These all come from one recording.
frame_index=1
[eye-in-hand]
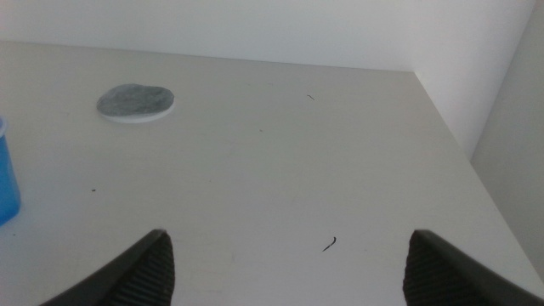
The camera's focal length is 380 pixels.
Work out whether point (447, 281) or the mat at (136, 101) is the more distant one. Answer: mat at (136, 101)
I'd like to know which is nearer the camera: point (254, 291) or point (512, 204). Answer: point (254, 291)
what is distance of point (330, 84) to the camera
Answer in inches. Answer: 22.0
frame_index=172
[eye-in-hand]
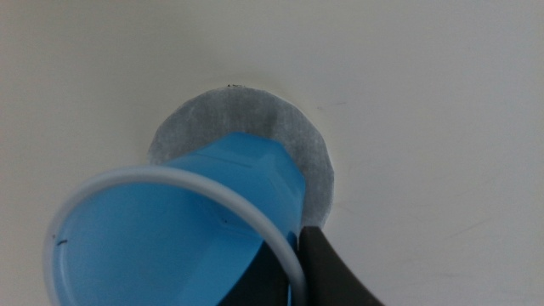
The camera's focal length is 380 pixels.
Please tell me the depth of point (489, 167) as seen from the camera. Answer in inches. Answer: 6.7
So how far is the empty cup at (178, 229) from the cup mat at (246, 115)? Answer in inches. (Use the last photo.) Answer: 2.3
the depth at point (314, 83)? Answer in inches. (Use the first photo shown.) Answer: 22.0
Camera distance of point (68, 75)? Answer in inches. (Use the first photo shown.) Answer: 21.3
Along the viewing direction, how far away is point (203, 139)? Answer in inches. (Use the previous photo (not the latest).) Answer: 16.5
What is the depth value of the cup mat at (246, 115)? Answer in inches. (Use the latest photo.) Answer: 6.9
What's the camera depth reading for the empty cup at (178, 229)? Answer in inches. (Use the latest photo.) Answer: 5.8
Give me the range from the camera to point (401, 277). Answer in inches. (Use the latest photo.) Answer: 7.0
